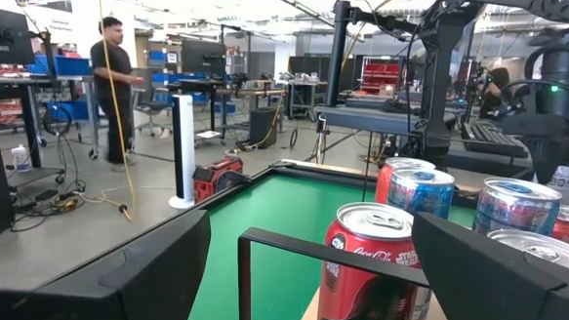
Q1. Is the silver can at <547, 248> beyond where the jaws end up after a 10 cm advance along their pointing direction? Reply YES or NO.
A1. NO

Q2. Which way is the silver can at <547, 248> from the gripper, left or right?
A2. right

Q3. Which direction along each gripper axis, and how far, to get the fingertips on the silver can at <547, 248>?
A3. 14.2 cm to the right, 4.9 cm down, 5.8 cm forward

